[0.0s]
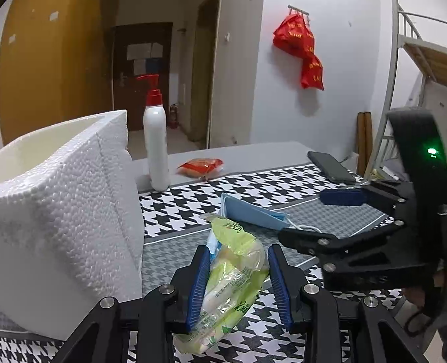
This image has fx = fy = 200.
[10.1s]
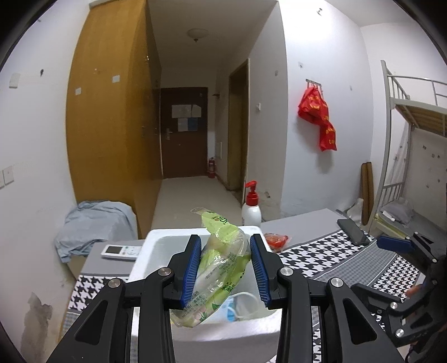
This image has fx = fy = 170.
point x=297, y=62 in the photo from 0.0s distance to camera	1.27 meters.
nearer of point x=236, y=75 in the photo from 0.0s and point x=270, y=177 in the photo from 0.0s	Point x=270, y=177 in the photo from 0.0s.
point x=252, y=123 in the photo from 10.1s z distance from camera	1.90 meters.
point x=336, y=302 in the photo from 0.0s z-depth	0.06 meters.
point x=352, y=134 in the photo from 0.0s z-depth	1.89 meters.
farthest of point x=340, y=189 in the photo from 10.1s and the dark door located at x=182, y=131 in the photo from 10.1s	The dark door located at x=182, y=131 in the photo from 10.1s.
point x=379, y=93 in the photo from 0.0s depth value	1.67 meters.
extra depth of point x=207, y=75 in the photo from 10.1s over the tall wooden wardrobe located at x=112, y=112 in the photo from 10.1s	2.19 meters.
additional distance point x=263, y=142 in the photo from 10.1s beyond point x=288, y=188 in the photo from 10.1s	0.24 meters.
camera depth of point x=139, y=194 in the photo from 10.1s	1.47 meters.
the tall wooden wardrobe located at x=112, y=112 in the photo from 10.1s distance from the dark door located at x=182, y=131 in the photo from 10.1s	2.64 meters.
